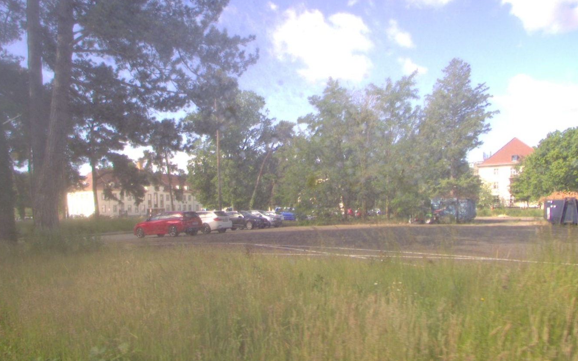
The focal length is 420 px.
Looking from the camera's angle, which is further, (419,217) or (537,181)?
(537,181)

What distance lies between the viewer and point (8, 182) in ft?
45.1

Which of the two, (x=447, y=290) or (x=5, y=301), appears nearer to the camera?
(x=447, y=290)

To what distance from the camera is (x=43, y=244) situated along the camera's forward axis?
425 inches

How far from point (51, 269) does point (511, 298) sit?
7539 millimetres

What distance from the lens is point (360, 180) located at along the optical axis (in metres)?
33.3

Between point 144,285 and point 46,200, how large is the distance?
11.0 m

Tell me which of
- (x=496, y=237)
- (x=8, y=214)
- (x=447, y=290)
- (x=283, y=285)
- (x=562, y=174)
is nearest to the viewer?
(x=447, y=290)

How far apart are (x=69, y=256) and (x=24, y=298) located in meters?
5.32

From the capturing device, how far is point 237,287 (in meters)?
5.72

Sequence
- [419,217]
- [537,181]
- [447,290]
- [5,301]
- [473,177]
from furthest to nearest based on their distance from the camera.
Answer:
[473,177]
[537,181]
[419,217]
[5,301]
[447,290]

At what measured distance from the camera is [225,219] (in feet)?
86.7

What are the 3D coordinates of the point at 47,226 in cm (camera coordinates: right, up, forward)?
(-650, -118, 1122)

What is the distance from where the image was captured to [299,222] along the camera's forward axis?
31.4 metres

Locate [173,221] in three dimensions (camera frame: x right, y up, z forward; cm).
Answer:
(-649, -223, 2360)

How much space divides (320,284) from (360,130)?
88.0ft

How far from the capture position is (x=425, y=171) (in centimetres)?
2983

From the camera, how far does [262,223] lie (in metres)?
30.8

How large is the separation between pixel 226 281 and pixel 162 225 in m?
19.4

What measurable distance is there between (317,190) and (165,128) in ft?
47.6

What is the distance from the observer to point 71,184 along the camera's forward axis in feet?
255

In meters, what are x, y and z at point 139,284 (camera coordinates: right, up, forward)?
(-1.73, -1.15, 4.77)
